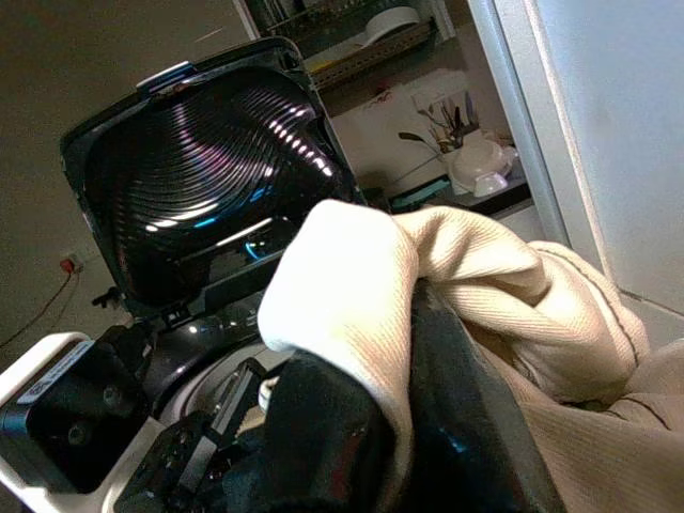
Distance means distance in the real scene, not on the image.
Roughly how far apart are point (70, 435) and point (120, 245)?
2.318ft

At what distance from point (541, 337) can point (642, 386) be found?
3.6 centimetres

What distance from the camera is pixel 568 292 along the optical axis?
0.348 ft

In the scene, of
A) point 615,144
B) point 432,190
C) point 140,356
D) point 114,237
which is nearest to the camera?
point 140,356

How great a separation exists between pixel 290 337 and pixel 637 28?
0.257m

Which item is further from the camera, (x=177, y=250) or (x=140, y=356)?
(x=177, y=250)

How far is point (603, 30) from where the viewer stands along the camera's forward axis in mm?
241

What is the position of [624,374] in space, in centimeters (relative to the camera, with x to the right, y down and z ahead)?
(7.4, 3.1, 11.1)

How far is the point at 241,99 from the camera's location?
771 mm

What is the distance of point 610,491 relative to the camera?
0.077m

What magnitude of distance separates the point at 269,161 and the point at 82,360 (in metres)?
0.647

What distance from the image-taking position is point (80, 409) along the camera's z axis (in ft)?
0.468

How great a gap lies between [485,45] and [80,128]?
0.718m

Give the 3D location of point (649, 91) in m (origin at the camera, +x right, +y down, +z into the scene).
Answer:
(0.164, -0.086, 0.227)

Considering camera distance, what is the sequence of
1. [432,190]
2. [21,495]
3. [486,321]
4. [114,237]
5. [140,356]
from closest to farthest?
1. [486,321]
2. [21,495]
3. [140,356]
4. [114,237]
5. [432,190]

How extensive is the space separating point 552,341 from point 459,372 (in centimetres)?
5.3

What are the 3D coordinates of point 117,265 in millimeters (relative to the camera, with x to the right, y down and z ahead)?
(-400, 22, 771)

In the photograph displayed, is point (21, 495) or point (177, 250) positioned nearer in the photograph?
point (21, 495)

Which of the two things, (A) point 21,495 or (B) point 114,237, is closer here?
(A) point 21,495

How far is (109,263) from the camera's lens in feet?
2.525

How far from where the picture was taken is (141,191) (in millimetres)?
772

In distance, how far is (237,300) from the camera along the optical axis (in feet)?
2.710

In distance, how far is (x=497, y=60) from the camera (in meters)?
0.333
